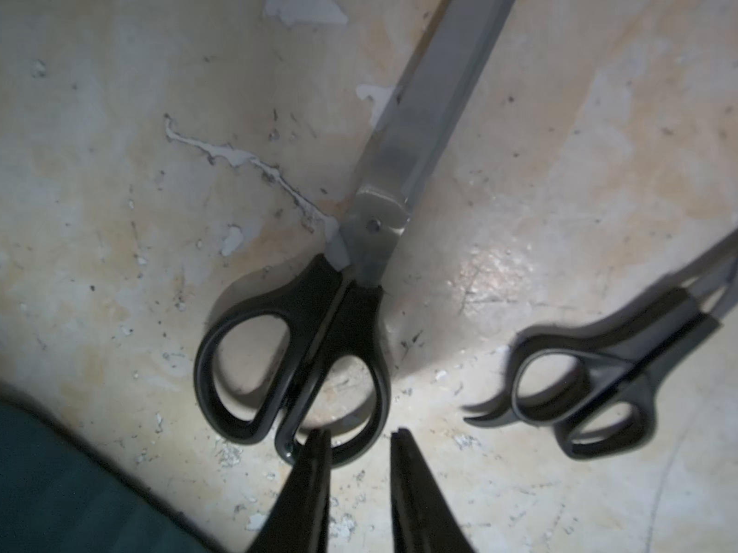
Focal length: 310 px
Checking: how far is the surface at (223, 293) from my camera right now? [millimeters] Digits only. 100
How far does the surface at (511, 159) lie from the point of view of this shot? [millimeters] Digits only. 86
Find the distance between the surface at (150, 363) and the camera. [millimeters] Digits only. 111
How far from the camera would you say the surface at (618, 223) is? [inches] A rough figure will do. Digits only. 4
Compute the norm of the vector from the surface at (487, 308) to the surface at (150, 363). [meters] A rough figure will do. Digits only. 0.12
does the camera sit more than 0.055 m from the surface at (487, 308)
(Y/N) Y
